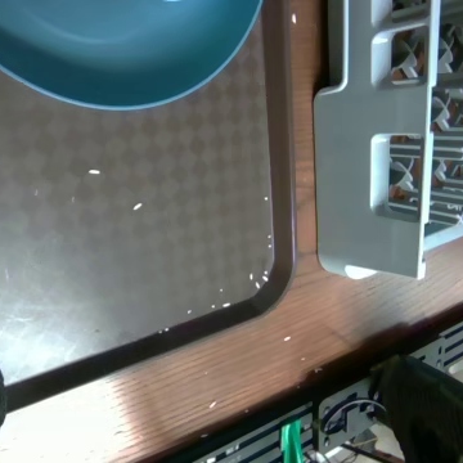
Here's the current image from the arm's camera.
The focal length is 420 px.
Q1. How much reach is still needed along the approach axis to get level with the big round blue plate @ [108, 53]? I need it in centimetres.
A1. 21.4 centimetres.

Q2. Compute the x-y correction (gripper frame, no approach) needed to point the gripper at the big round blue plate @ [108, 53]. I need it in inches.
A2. 2.0 inches to the left, then 2.3 inches up.

